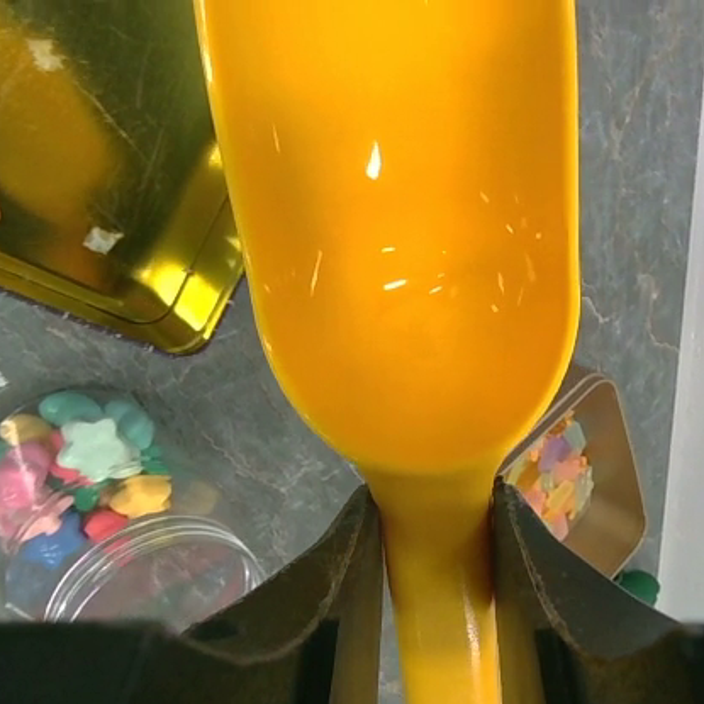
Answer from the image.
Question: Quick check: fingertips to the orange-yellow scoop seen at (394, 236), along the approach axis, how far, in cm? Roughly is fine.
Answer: 2

